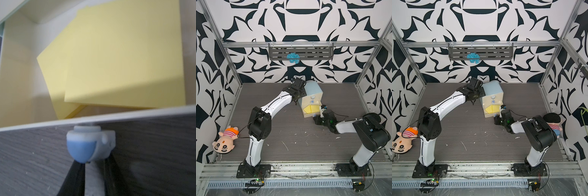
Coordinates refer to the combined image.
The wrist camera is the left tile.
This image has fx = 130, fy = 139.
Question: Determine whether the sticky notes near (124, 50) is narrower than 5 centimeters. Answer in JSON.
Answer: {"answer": false}

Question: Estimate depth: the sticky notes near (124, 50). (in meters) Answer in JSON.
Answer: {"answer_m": 0.082}

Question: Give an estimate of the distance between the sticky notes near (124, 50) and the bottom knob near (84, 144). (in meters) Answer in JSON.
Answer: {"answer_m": 0.058}

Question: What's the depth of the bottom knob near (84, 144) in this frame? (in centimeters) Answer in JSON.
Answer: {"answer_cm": 6.7}

